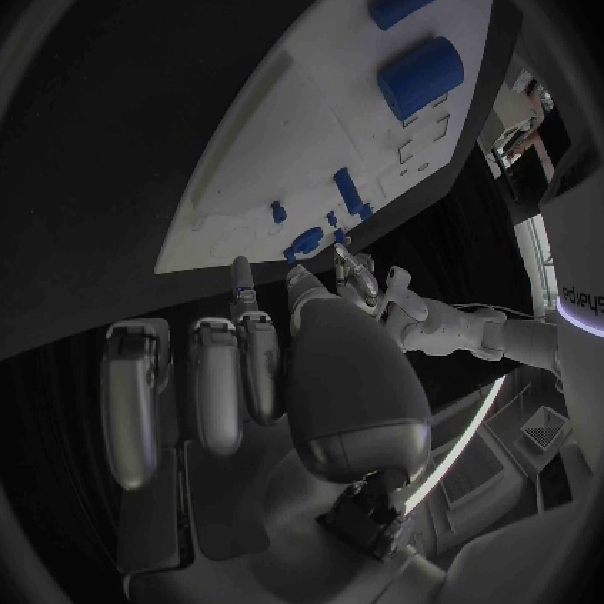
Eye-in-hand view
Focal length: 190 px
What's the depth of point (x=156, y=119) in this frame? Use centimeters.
6.8cm
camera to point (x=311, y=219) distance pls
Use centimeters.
28.8cm
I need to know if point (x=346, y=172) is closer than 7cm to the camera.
no
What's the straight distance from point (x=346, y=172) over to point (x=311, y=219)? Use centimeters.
11.8cm
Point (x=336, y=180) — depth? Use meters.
0.179m
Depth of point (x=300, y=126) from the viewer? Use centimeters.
10.6cm
